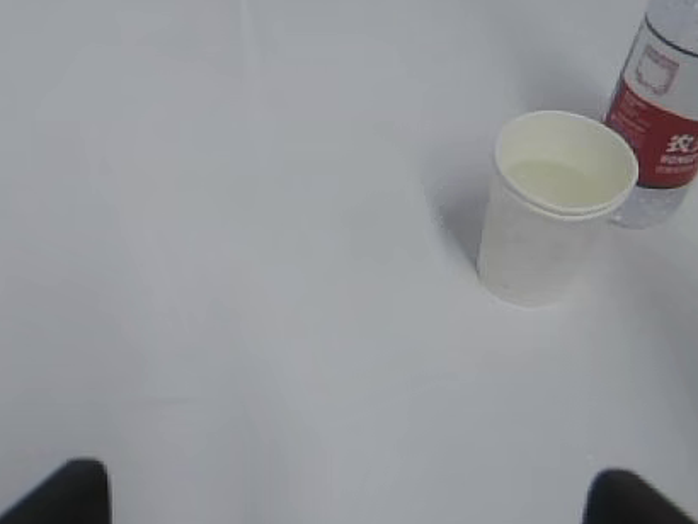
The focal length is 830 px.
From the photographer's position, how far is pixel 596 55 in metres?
0.632

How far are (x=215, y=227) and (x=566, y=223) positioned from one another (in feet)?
0.653

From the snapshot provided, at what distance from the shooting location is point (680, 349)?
0.454 meters

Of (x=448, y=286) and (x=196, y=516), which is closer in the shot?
(x=196, y=516)

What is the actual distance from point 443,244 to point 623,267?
0.346 ft

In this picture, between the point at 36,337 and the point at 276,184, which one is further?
the point at 276,184

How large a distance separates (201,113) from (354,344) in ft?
0.683

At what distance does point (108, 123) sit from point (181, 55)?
0.282 feet

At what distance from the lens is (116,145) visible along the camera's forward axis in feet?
1.732

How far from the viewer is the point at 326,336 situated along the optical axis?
0.442 metres

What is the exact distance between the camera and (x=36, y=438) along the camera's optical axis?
0.390 m

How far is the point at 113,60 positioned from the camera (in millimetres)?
585

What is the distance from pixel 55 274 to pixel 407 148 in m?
0.233

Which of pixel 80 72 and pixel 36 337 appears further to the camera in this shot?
pixel 80 72

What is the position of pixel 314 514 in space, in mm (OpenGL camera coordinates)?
(-16, -114, -375)

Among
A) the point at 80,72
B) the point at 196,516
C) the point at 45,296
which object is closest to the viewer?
the point at 196,516

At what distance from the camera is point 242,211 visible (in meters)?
0.498

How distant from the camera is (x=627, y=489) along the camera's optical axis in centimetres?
10.9

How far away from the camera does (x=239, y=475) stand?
38.5 centimetres

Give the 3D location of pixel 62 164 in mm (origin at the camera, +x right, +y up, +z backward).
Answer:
(-175, 60, -513)

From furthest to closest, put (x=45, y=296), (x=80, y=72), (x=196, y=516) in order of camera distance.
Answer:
(x=80, y=72) > (x=45, y=296) > (x=196, y=516)

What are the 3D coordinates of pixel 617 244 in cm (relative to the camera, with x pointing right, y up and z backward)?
(16.0, 1.1, -50.3)

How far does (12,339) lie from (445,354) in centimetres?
22.3
